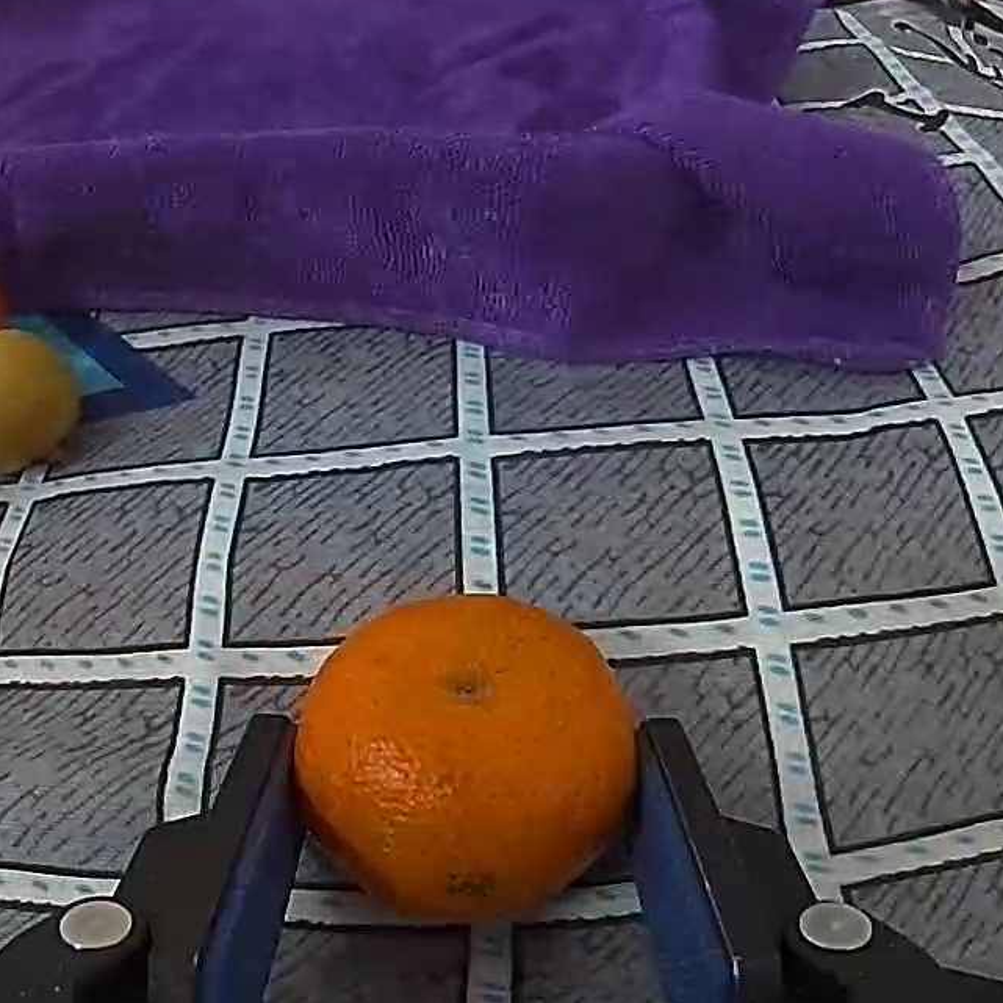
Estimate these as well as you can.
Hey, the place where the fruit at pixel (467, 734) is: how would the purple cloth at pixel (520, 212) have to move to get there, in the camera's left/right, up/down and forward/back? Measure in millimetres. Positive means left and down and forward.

[+9, +75, -64]

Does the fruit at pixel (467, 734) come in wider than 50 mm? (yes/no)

no

